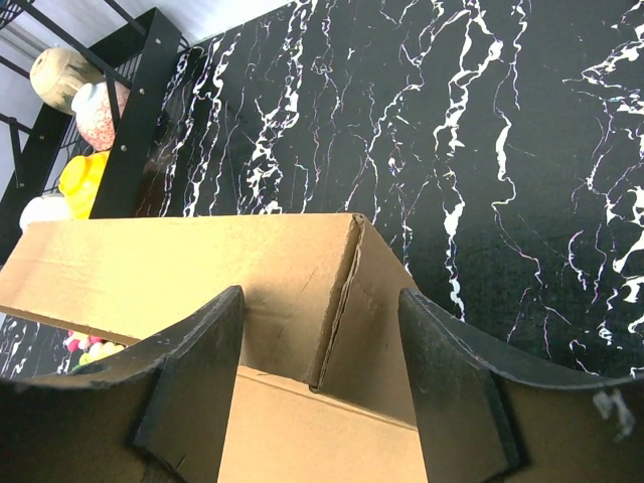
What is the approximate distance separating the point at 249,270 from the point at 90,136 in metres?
0.568

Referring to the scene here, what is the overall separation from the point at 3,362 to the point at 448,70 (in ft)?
2.399

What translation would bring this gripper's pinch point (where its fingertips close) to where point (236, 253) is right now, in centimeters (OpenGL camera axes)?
(-3.4, 1.6, -1.0)

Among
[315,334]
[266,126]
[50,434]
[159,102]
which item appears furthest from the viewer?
[159,102]

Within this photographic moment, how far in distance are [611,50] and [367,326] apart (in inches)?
11.86

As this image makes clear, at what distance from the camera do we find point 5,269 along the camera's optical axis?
0.831 feet

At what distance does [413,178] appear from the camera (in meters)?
0.340

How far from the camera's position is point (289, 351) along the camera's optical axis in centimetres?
12.8

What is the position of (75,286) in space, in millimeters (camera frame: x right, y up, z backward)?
(-132, -21, -206)

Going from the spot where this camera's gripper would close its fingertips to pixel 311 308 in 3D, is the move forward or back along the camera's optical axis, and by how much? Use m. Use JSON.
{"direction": "back", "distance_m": 0.019}

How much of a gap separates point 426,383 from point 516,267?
19.3cm

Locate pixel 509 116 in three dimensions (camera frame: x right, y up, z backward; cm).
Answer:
(14.7, 10.4, -31.4)

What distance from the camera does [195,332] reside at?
100 millimetres

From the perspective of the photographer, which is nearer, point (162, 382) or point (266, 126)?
point (162, 382)

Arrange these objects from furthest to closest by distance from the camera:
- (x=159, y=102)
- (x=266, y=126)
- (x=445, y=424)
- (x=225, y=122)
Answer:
(x=159, y=102)
(x=225, y=122)
(x=266, y=126)
(x=445, y=424)

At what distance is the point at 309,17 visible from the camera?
50.1 cm

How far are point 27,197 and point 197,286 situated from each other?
67.2 cm

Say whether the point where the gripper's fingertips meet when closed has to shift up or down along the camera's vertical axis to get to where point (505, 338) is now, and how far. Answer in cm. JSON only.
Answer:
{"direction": "down", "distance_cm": 4.2}

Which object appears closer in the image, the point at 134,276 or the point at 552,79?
the point at 134,276

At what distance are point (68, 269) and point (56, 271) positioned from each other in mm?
12

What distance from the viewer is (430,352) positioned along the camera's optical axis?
10.7 centimetres

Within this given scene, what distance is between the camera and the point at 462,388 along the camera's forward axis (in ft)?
0.270

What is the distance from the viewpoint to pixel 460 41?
14.35 inches

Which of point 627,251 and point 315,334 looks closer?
point 315,334

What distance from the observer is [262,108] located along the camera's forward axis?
1.588 feet

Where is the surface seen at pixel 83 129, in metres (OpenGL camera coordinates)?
(-0.362, 0.174, -0.581)

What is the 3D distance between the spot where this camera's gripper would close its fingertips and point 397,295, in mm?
38
